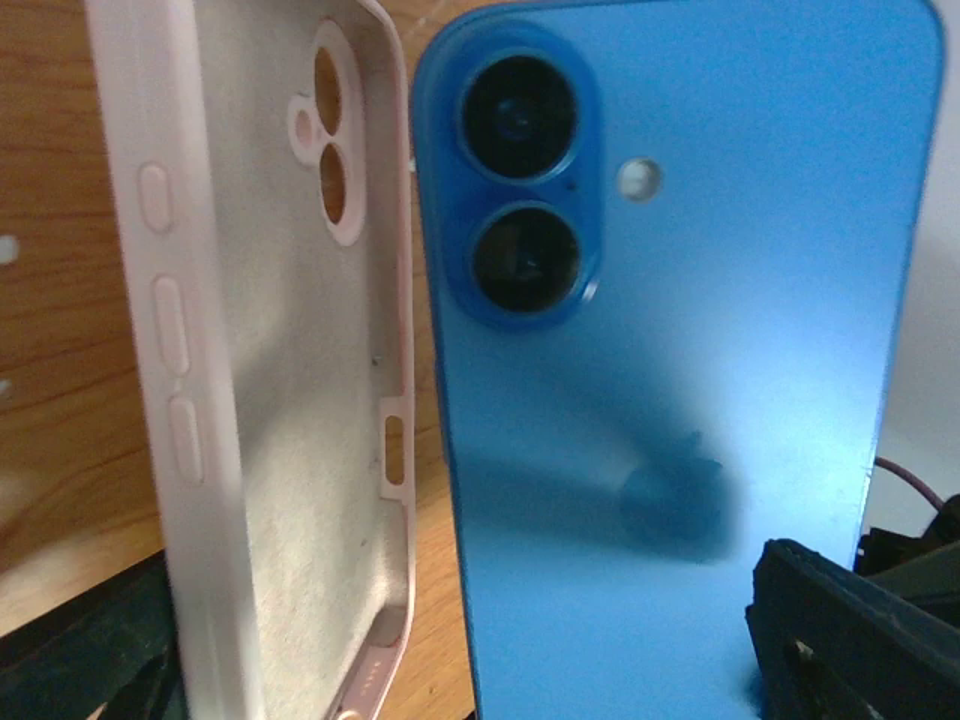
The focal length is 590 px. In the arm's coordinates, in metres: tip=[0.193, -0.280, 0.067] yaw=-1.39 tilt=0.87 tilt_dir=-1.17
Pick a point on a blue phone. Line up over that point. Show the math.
Blue phone: pixel (671, 188)
Where the gripper would land: (463, 565)
Error right in the picture ≈ 0.017 m
Error up in the picture ≈ 0.060 m
Picture right, in the arm's axes = (cos(yaw), sin(yaw)) = (cos(-1.39), sin(-1.39)) = (0.180, -0.984)
Picture up, in the arm's axes = (-sin(yaw), cos(yaw)) = (0.984, 0.180)
Move = error right · picture right + error up · picture up = 0.017 · (0.180, -0.984) + 0.060 · (0.984, 0.180) = (0.062, -0.006) m
Goal = tip + move = (0.193, -0.280) + (0.062, -0.006) = (0.255, -0.286) m
Distance to move = √(0.062² + (-0.006)²) = 0.062 m
Lined up before the move (within 0.02 m)? 0.062 ≥ 0.02, so no
